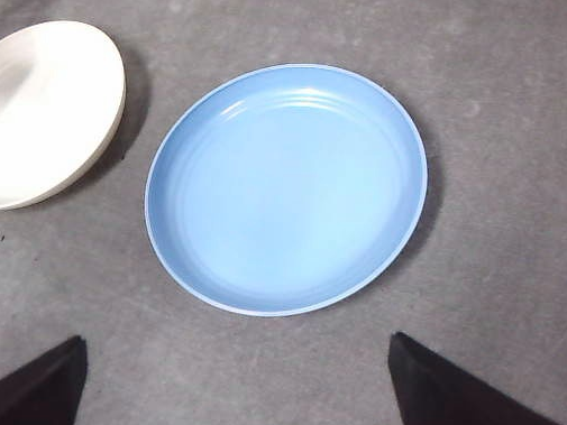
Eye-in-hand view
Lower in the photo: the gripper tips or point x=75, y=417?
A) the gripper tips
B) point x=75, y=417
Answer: B)
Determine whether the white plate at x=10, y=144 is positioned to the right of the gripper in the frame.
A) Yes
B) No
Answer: B)
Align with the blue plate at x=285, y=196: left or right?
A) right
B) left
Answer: A)
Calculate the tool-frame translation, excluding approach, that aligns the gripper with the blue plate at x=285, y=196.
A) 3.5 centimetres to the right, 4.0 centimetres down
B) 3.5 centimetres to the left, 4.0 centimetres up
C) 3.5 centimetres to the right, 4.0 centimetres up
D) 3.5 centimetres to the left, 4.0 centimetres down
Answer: A)
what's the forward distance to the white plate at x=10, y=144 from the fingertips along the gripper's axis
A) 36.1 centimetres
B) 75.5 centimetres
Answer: A)
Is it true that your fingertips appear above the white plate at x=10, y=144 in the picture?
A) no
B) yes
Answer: A)
